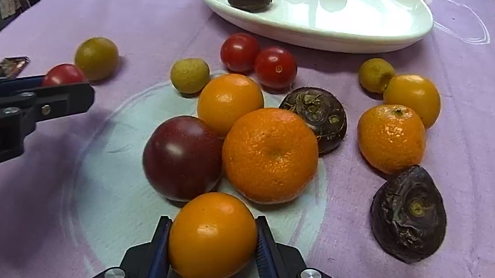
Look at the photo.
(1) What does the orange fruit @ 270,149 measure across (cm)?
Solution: Roughly 4.3 cm.
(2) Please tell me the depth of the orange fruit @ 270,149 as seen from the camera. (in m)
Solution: 0.115 m from the camera.
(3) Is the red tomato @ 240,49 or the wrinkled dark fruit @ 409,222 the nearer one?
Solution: That would be the wrinkled dark fruit.
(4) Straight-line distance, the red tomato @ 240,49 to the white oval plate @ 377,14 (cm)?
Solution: approx 18.0 cm
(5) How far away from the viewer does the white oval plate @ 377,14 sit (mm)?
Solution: I'd estimate 228 mm.
